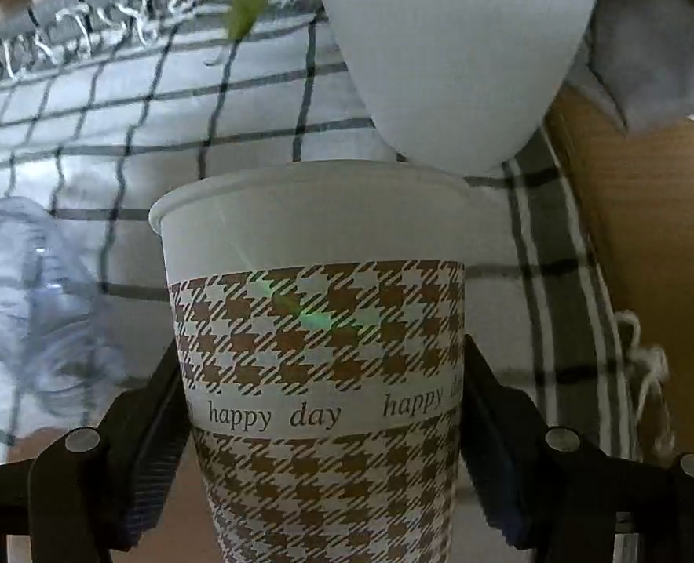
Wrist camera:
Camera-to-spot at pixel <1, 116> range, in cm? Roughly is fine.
35 cm
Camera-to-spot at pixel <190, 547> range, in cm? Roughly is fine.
15 cm
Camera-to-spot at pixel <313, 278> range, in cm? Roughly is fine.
8 cm
